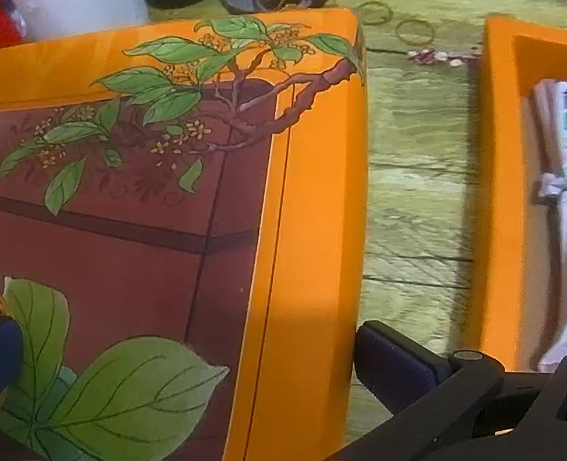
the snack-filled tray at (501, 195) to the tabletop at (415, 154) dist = 0.093 m
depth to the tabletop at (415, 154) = 0.322 m
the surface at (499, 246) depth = 0.224 m
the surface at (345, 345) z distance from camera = 0.126 m
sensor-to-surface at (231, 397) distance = 0.120 m
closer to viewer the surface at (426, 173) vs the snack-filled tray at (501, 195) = the snack-filled tray at (501, 195)
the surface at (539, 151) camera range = 0.302 m
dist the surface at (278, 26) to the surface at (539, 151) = 0.214 m
